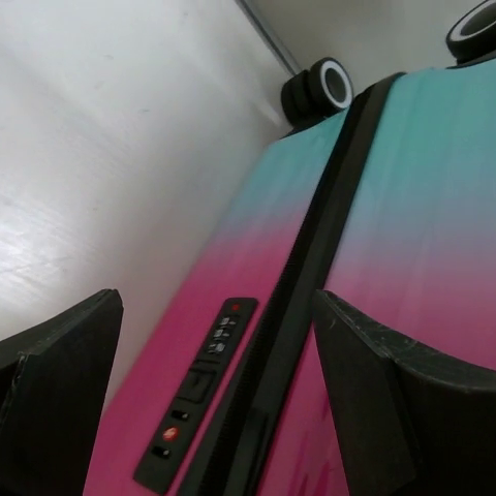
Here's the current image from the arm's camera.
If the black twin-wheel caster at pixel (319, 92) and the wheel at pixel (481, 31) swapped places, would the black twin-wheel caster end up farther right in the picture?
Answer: Yes.
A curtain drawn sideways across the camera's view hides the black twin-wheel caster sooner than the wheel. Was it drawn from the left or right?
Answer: Left.
